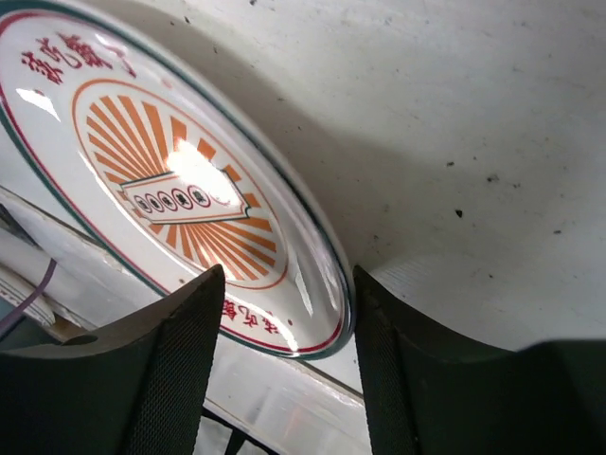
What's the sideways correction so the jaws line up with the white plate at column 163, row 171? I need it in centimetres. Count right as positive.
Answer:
-5.0
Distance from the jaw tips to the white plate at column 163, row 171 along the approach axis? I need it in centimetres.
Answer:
3.1
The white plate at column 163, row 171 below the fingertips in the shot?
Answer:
no
